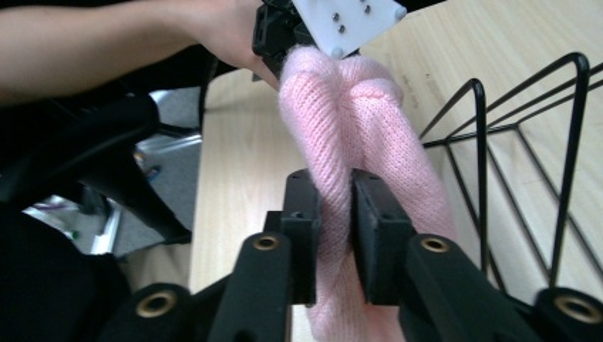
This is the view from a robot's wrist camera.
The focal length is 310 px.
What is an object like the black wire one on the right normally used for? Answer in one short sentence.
It looks like a wire rack or basket, which is normally used for holding or storing things.
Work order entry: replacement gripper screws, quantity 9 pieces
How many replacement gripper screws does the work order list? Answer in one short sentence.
The work order lists 9 pieces.
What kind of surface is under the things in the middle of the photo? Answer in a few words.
A light wood-look tabletop
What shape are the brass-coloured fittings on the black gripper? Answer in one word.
Round
From the camera's point of view, is the cloth near (356, 134) more than 8 inches away? Answer in JSON.
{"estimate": false}
